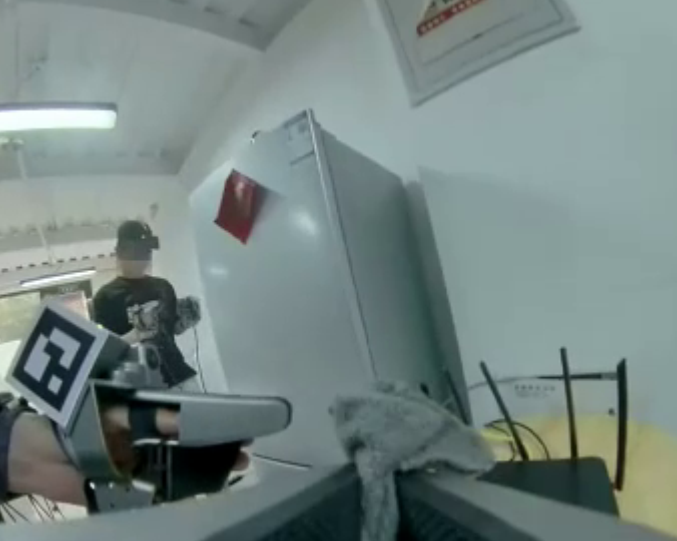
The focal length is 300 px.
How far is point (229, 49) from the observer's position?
1735mm

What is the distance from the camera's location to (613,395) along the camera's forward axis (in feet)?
1.526

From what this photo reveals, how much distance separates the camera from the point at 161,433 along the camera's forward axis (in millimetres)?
180

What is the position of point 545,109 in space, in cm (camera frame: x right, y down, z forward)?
(46.4, -39.4, 57.3)

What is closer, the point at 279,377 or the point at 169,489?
the point at 169,489

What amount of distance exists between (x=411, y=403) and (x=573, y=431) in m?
0.480

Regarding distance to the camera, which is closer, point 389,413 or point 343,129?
point 389,413

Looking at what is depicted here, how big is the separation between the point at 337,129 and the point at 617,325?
4.356 ft

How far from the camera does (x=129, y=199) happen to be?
11.375ft

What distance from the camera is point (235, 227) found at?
2.597 ft

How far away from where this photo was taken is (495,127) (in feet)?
2.181

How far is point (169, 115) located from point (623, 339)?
3220 millimetres

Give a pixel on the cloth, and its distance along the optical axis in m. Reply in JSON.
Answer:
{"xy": [397, 423], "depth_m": 0.093}

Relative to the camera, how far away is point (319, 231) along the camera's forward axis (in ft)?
2.149

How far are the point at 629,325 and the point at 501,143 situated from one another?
52.5 cm

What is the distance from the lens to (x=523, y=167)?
2.057 feet

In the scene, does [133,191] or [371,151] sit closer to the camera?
[371,151]

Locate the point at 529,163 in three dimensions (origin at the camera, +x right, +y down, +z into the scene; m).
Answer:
(0.439, -0.266, 0.616)
